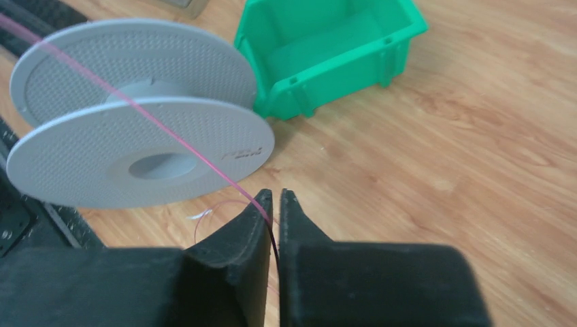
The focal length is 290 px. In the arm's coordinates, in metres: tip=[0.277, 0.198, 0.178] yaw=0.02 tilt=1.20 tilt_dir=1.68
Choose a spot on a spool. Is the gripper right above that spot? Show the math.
Spool: pixel (136, 153)
Where the gripper would land: (319, 226)
Offset right in the picture: about -0.114 m
Offset up in the picture: about 0.042 m
Picture right, in the arm's axes = (cos(yaw), sin(yaw)) = (cos(0.02), sin(0.02)) = (1.000, 0.020)
Picture up, in the arm's axes = (-sin(yaw), cos(yaw)) = (-0.020, 1.000)
Move = offset right * picture right + offset up * picture up = -0.114 * (1.000, 0.020) + 0.042 * (-0.020, 1.000) = (-0.115, 0.040) m
Goal = tip + move = (0.277, 0.198) + (-0.115, 0.040) = (0.162, 0.238) m
Length of the move = sqrt((-0.115)^2 + 0.040^2) = 0.122 m
Lined up (within 0.02 m)? 0.122 >= 0.02, so no
